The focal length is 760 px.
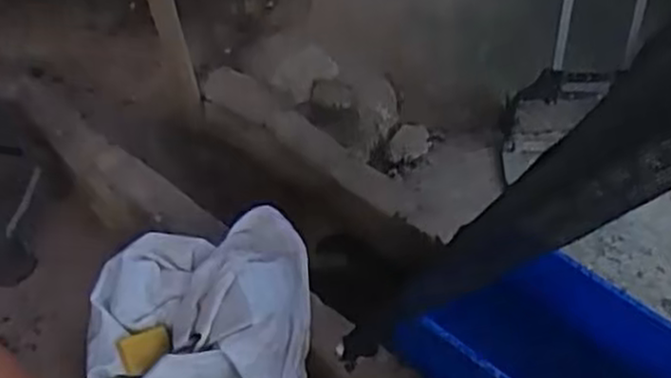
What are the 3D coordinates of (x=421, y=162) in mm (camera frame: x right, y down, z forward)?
(240, -70, 2141)

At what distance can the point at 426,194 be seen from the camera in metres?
2.05

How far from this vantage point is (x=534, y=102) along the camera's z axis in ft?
6.75

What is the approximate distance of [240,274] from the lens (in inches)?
61.38

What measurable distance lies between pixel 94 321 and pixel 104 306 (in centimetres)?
4.0

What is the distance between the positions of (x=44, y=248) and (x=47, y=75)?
69.2 cm

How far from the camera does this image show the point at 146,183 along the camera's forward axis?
1.92 m

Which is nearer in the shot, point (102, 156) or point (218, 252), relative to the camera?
point (218, 252)

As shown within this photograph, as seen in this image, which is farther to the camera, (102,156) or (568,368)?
(102,156)

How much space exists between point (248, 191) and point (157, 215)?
274mm

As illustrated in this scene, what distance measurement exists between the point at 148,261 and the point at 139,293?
2.80 inches

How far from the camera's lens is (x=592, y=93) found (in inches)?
79.44

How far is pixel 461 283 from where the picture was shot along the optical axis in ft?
4.42

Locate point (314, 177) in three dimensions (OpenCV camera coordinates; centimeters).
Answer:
(-5.6, -2.8, 196.6)

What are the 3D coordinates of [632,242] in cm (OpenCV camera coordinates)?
(75.7, 14.0, 195.3)

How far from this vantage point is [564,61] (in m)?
1.99

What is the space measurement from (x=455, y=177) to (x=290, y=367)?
769mm

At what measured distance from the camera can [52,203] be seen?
6.324 feet

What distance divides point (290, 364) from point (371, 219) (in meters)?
0.49

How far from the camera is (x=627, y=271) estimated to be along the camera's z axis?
1.93 metres
